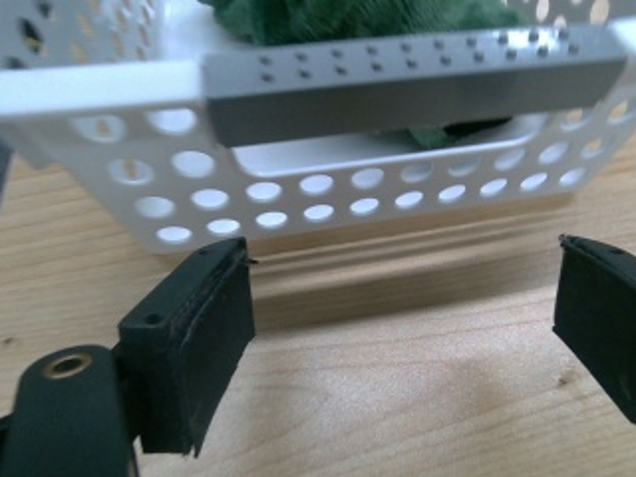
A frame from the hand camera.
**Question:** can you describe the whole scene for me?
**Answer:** a white plastic basket with round holes and a grey handle sits on a light wooden surface, with something green and fuzzy-looking inside it. two black gripper fingers reach in from the left and right edges in front of the basket.

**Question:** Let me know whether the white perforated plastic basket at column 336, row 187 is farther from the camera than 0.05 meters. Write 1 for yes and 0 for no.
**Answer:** 1

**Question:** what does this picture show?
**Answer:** it shows a white basket with holes and a grey handle on a wooden surface, seen between two black gripper fingers.

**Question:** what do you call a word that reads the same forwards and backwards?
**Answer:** it's called a palindrome, like 'level'.

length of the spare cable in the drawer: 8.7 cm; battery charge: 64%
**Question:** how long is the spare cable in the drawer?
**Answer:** the spare cable in the drawer is 8.7 cm long.

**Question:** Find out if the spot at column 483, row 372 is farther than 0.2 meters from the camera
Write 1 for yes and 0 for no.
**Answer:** 0

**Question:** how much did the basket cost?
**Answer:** can't tell from the photo

